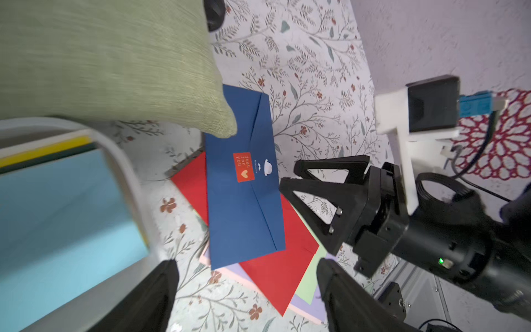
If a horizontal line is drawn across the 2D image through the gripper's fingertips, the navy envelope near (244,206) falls above it.
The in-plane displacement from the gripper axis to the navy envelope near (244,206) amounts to 0.012 metres to the left and 0.067 metres down.
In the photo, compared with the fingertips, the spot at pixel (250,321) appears lower.
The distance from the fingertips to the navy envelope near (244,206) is 0.148 metres.
